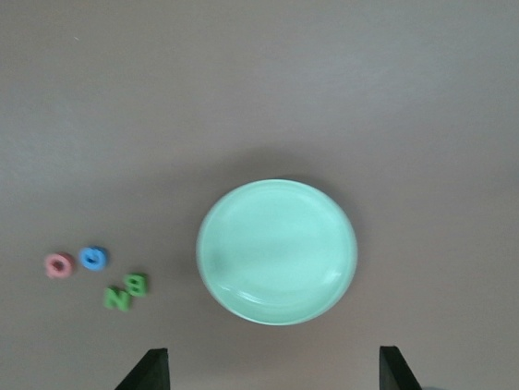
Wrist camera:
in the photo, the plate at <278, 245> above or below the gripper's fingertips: above
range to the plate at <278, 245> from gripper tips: 12.3in
